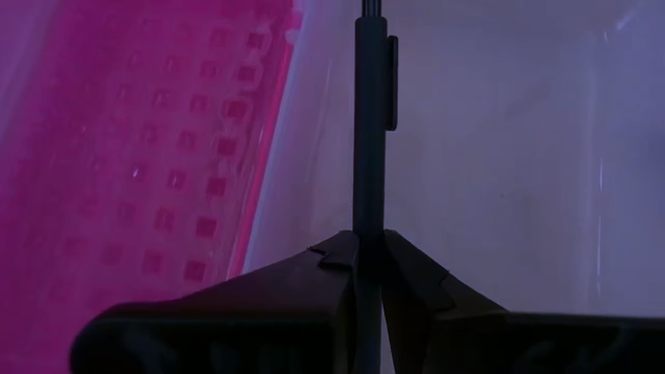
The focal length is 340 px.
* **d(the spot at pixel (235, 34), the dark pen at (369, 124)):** 9.4 cm
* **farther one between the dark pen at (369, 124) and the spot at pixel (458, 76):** the spot at pixel (458, 76)
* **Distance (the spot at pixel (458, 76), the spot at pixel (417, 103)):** 2.2 cm
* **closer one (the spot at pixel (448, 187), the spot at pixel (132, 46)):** the spot at pixel (448, 187)
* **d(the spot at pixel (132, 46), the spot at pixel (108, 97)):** 2.7 cm
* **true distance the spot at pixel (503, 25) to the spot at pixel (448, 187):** 7.8 cm
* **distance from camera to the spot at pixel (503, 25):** 14.6 cm
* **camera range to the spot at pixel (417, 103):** 14.1 cm
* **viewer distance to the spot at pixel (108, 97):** 15.0 cm
